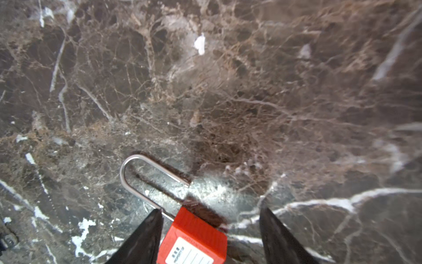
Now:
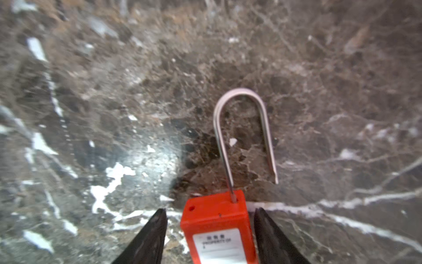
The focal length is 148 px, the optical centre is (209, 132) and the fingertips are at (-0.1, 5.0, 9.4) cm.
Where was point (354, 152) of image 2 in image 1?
[226, 186]
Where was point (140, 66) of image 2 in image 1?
[83, 157]
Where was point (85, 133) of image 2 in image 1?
[62, 202]
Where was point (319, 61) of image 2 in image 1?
[179, 134]
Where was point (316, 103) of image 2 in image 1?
[187, 159]
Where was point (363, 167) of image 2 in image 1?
[237, 195]
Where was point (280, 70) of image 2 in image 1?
[159, 144]
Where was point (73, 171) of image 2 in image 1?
[60, 228]
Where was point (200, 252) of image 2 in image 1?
out of view
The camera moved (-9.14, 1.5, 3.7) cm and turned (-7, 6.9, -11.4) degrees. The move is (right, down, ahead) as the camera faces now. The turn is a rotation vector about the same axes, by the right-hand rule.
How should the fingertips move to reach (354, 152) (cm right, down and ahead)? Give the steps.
Match in image 1: (226, 186)
Lens distortion: small
Without the rotation = (226, 186) rotated by (7, -6.9, 11.4) degrees = (199, 167)
Shift in x = 199 − 354 = -155 px
Pixels from centre = 199 − 209 = -10 px
Depth = (focal length × move right − pixels from centre × move ahead) / shift = (148 × (-9.14) − (-10) × 3.7) / (-155) = (-1352.72 − (-37)) / (-155) = -1315.72 / (-155) = 8.5 cm
Right of the camera = (x − centre x) × depth / focal length = (354 − 209) × 8.5 / 148 = 8.3 cm
Down from the camera = (y − centre y) × depth / focal length = (152 − 132) × 8.5 / 148 = 1.1 cm
Offset = (right, down, depth) − fingertips = (8.3, 1.1, 8.5) − (-0.1, 5.0, 9.4) = (8.4, -3.9, -0.9) cm
Would the fingertips close on that exact spot? no
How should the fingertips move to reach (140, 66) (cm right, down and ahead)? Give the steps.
Match in image 1: (83, 157)
Lens distortion: small
Without the rotation = (83, 157) rotated by (7, -6.9, 11.4) degrees = (48, 111)
Shift in x = 48 − 140 = -92 px
Pixels from centre = 48 − 209 = -161 px
Depth = (focal length × move right − pixels from centre × move ahead) / shift = (148 × (-9.14) − (-161) × 3.7) / (-92) = (-1352.72 − (-595.7)) / (-92) = -757.02 / (-92) = 8.2 cm
Right of the camera ≈ -3.9 cm
Down from the camera ≈ -3.5 cm
Offset = (right, down, depth) − fingertips = (-3.9, -3.5, 8.2) − (-0.1, 5.0, 9.4) = (-3.8, -8.5, -1.2) cm
Would the fingertips close on that exact spot? no
